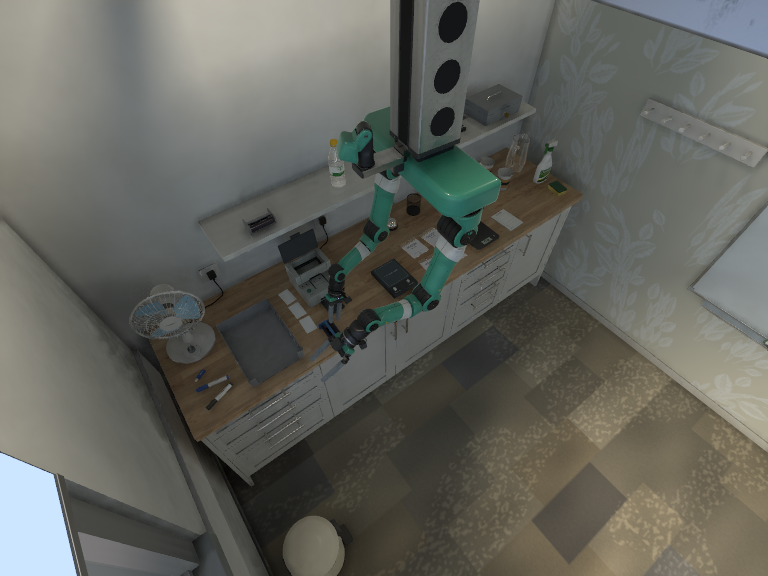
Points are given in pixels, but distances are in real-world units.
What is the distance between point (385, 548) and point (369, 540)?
0.091m

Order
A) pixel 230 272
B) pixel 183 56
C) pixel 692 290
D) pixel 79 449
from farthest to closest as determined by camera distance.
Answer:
pixel 692 290 > pixel 230 272 > pixel 183 56 > pixel 79 449

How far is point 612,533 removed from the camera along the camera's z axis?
218.0 centimetres

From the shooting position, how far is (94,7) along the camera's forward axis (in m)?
1.120

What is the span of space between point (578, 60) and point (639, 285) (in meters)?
1.373

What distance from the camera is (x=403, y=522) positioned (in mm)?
2224

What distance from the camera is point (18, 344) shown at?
3.102ft

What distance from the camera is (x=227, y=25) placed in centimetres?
133.8

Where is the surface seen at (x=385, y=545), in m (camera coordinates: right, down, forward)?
(0.008, 1.338, 2.159)

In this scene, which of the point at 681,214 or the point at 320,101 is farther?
the point at 681,214

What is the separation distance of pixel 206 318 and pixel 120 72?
41.82 inches

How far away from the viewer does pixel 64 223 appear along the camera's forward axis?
4.656 feet

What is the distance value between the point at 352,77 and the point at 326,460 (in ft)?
6.624

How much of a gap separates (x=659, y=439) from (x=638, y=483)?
1.066 feet

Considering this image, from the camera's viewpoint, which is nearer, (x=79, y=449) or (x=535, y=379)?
(x=79, y=449)

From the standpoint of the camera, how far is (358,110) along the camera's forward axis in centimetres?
186.3

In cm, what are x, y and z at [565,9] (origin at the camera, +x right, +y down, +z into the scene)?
(94.2, -144.6, 215.7)

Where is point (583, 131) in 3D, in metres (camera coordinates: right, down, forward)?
(1.153, -0.904, 2.401)

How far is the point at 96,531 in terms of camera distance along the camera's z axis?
34.74 inches

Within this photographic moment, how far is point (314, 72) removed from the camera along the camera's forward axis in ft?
5.316

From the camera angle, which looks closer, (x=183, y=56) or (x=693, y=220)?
(x=183, y=56)

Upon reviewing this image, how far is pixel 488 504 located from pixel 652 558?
0.831m

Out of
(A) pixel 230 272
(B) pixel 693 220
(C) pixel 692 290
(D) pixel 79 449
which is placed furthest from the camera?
(C) pixel 692 290
